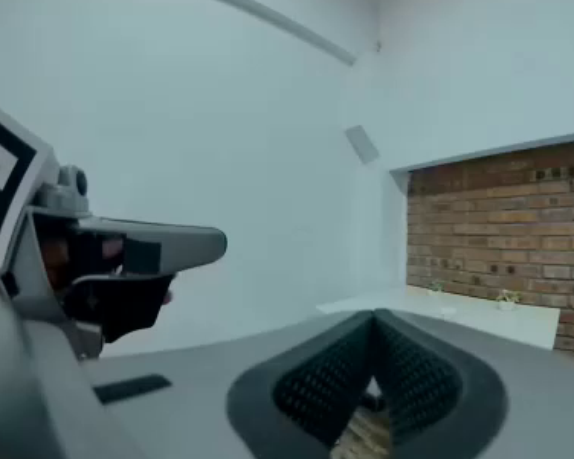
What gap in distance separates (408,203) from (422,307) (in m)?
0.626

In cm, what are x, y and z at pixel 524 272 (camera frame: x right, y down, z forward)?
(90.6, 22.0, 59.9)

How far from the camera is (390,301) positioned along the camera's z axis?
3.031 feet

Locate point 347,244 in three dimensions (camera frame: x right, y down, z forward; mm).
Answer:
(314, 86, 1211)

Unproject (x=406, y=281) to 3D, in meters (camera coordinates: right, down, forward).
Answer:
(0.646, 0.313, 1.169)

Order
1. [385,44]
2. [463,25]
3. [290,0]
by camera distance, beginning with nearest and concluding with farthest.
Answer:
1. [463,25]
2. [290,0]
3. [385,44]

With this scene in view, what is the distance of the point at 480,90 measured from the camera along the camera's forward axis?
625 mm

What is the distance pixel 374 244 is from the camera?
1.144 metres

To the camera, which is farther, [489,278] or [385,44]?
[385,44]

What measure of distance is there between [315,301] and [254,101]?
38.90 inches

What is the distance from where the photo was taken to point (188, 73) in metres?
0.887

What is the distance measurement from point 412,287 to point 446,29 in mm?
1457

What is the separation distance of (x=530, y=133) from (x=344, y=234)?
3.238 ft

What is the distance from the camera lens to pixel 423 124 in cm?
91.4

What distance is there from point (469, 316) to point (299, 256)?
0.762 m

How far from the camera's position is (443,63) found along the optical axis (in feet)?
2.555

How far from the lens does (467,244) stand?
0.841 m

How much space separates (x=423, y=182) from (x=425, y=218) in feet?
0.689

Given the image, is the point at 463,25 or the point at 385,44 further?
the point at 385,44

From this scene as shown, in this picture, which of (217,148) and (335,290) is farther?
(335,290)

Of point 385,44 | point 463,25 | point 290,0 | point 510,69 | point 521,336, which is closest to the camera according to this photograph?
point 521,336

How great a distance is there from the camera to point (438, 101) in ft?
2.702

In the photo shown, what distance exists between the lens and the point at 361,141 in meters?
1.151
